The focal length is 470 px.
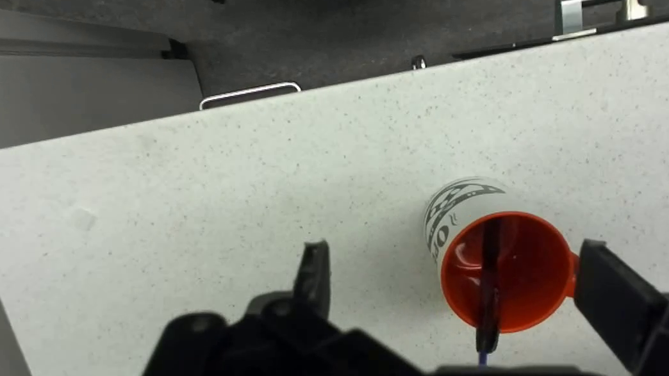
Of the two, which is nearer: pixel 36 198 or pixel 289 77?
pixel 36 198

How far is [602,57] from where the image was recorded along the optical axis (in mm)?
345

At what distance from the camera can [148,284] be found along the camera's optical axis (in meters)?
0.412

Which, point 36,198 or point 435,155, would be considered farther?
point 36,198

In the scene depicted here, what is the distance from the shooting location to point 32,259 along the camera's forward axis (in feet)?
1.354

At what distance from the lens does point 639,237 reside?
376mm

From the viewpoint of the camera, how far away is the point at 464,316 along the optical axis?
0.296 metres

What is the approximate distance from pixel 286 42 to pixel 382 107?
0.892 m

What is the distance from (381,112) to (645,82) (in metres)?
0.201

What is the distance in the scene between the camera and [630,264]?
1.253 ft

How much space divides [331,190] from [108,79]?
61.3cm

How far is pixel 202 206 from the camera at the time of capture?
393mm

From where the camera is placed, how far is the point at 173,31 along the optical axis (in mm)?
1204

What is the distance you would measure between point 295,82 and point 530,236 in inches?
37.68

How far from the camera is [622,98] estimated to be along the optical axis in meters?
0.351

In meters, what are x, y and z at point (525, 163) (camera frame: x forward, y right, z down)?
(0.367, 0.152, -0.020)

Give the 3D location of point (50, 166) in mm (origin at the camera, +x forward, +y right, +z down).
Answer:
(394, -228, -17)

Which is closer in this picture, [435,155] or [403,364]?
[403,364]

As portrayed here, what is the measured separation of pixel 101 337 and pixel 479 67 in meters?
0.395

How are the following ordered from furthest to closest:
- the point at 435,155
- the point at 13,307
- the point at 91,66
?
1. the point at 91,66
2. the point at 13,307
3. the point at 435,155

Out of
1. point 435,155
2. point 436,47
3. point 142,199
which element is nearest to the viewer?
point 435,155

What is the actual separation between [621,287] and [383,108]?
0.846 feet

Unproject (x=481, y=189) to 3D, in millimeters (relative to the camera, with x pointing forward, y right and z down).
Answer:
(333, 106, 1)
